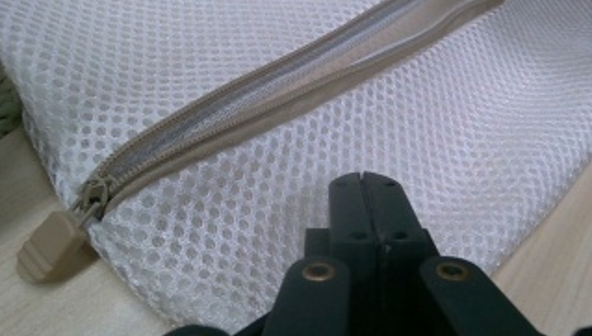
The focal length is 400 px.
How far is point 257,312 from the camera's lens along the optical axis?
0.09 m

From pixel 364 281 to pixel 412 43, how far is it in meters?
0.12

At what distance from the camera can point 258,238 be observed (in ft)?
0.32

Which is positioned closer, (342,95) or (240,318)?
(240,318)

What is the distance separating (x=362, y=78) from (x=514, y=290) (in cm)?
8.3

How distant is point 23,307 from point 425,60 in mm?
153

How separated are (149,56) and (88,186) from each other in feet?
0.17

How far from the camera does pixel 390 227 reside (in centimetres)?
7.7

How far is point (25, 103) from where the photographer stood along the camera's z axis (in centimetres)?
10.5

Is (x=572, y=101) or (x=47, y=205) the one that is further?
(x=572, y=101)

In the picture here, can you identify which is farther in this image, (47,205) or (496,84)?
(496,84)

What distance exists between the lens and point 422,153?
0.424 ft

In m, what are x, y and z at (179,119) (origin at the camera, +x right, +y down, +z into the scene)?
(-0.030, -0.012, 0.105)

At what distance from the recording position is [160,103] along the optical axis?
11.0cm

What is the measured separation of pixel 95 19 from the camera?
0.13m

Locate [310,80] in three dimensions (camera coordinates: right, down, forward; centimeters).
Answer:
(0.5, -2.8, 13.2)

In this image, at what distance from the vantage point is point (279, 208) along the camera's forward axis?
101 mm

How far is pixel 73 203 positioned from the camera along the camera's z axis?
92 millimetres

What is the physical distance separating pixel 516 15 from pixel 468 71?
53 millimetres

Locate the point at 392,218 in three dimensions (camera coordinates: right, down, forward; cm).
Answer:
(1.9, 1.0, 8.0)
